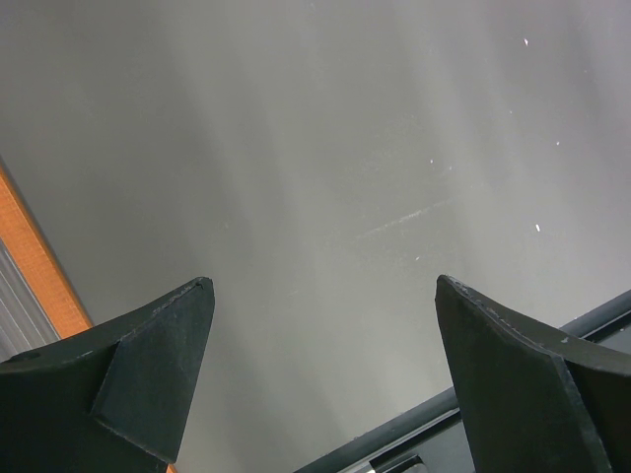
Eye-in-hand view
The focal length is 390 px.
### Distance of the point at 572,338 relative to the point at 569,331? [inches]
about 16.5 in

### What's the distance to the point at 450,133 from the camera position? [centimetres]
about 36.7 cm

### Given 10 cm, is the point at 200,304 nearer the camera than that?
no

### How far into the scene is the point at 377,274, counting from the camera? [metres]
about 0.363 m

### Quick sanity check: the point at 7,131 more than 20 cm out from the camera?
yes

